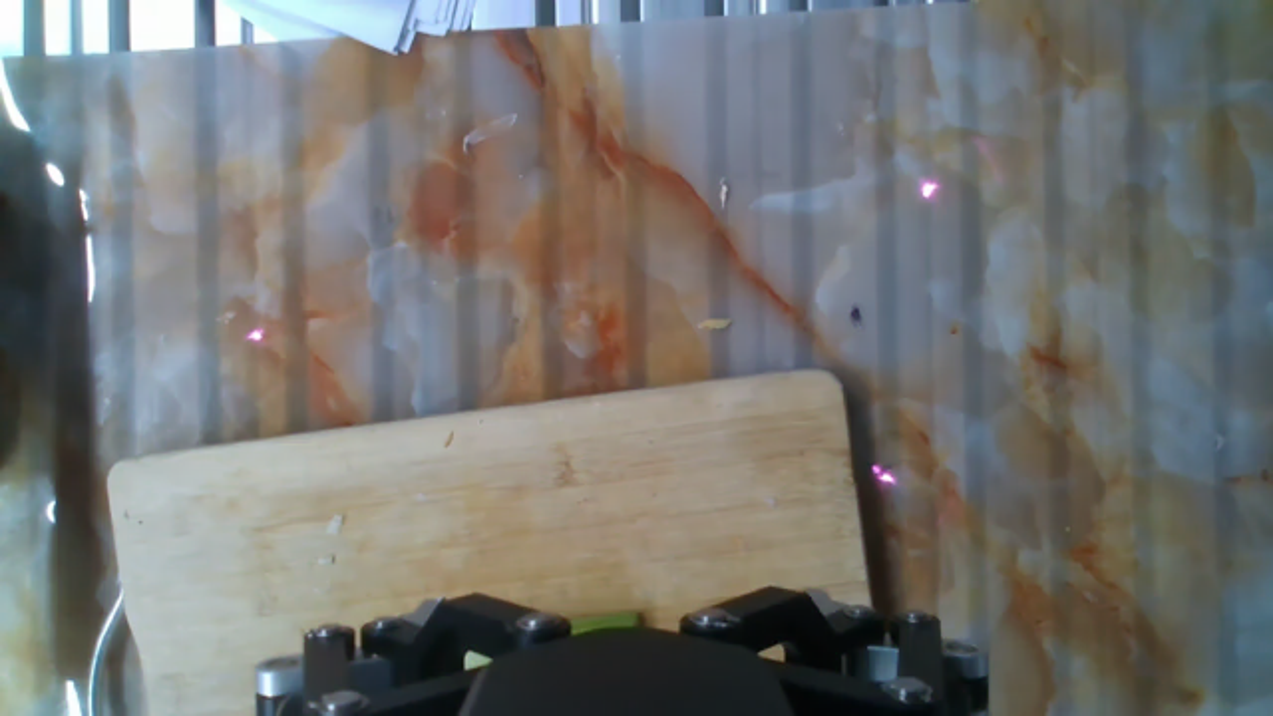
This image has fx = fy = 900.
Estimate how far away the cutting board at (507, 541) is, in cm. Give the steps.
True span: about 32.6 cm
Edges: (126, 595), (857, 492)
Span in the image = sqrt((857 - 126)^2 + (595 - 492)^2) = 738 px
Depth = focal length * true span / span in the image = 900 * 32.6 / 738 = 39.8 cm
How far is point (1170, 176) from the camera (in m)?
0.423
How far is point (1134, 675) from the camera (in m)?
0.423
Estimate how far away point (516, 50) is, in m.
0.419
